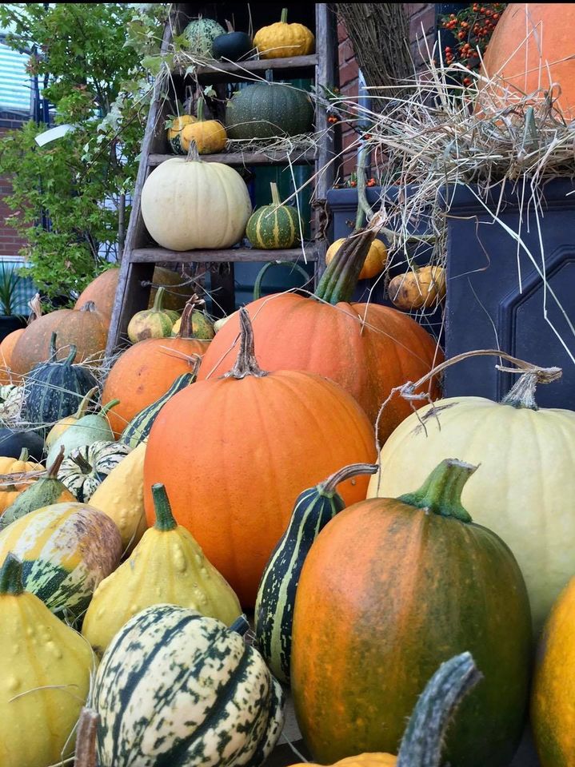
- the weathered wood plank at (221, 256) distance from viewpoint (feet): 8.3
- closest to lens, the large orange pumpkin at (252, 458) or point (173, 115): large orange pumpkin at (252, 458)
- the striped green and white gourd at (292, 566) distance from viewpoint (feet): 3.5
- depth reading for the bumpy yellow gourd at (158, 579) (feet): 3.5
- depth reading for point (53, 544) (feet): 3.8
- lens-to-white pumpkin at (195, 204) distance (feet): 8.1
- farther one between point (538, 285) and point (188, 186): point (188, 186)
